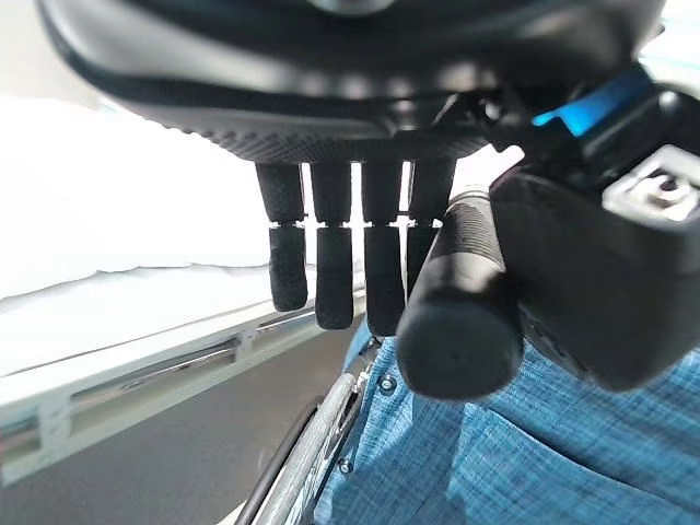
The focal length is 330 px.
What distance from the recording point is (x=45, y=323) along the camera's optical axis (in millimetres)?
212

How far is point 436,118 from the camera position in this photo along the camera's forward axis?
0.203 feet

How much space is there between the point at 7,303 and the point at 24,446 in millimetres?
89

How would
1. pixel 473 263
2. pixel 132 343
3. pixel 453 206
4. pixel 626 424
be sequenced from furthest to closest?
pixel 132 343
pixel 626 424
pixel 453 206
pixel 473 263

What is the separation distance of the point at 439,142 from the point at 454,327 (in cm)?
4.0

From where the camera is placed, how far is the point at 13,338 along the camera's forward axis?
0.199 meters

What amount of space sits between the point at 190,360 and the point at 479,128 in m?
0.284

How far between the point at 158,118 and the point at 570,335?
8.7 centimetres

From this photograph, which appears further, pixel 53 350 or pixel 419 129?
pixel 53 350

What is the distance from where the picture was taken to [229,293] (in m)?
0.308

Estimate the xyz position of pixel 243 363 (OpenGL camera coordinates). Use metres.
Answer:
(-0.117, -0.084, -0.316)

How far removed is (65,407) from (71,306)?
65 millimetres

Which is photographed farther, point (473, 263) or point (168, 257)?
point (168, 257)

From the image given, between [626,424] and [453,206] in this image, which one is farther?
[626,424]

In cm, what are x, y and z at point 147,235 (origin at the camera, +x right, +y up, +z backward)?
(-17.6, 3.2, -26.7)

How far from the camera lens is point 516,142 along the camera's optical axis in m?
0.059

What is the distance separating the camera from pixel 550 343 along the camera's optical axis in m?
0.067

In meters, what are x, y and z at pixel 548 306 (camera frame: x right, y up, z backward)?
(0.036, -0.006, -0.065)

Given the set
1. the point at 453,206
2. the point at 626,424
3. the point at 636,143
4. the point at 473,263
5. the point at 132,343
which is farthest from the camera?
the point at 132,343

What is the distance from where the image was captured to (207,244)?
0.955ft

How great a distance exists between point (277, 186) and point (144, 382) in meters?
0.221

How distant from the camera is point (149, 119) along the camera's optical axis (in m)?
0.062

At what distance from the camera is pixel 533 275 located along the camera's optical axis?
0.212 feet
